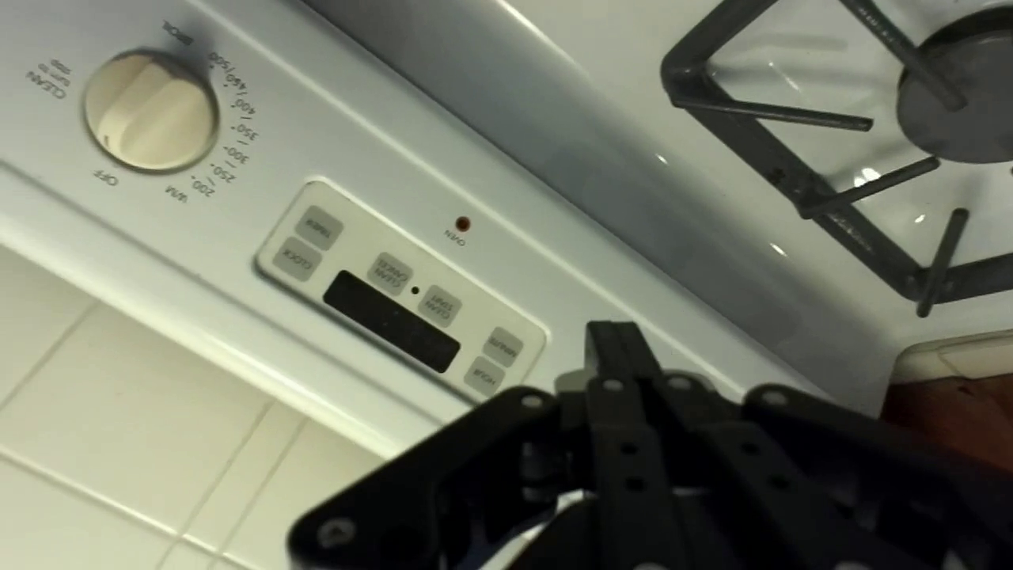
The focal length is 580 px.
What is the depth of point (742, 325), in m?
0.454
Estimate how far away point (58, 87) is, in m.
0.247
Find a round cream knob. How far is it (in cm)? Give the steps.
Pixel: (149, 112)
Edge pixels: (117, 161), (184, 65)
Size in the image = √((184 - 117)² + (161 - 65)²) = 117 px
Physical size ≈ 5.0 cm
Depth = focal length · physical size / size in the image = 580 · 5.0 / 117 = 24.8 cm
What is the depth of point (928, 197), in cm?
36.7
